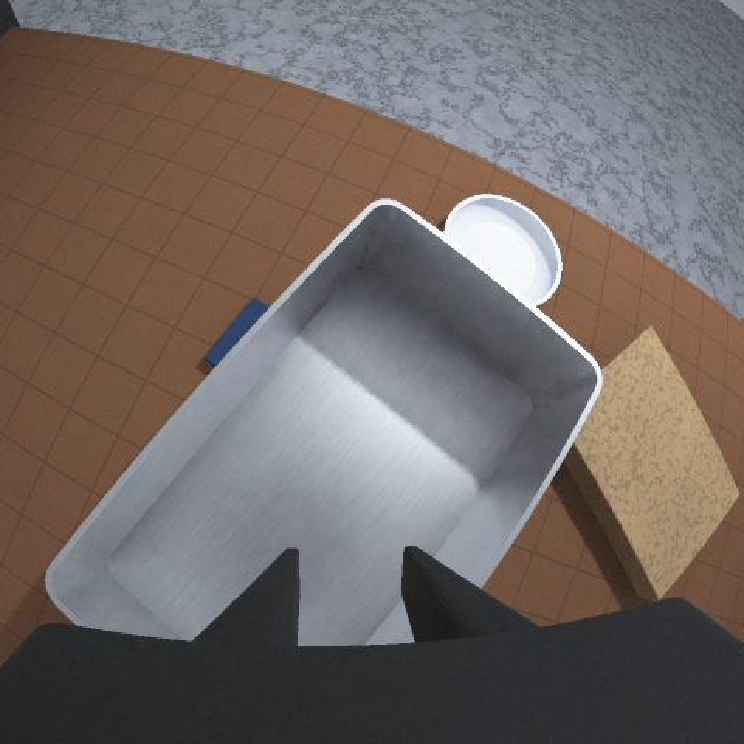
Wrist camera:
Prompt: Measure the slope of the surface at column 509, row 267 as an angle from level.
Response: 0 deg

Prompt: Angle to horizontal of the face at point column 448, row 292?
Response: 90 deg

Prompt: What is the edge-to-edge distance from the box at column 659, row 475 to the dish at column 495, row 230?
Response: 3.0 in

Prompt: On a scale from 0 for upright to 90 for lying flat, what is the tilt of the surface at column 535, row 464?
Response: 0 deg

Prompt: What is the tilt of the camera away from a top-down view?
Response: 18 deg

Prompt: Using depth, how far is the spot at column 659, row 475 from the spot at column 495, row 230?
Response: 10.6 in

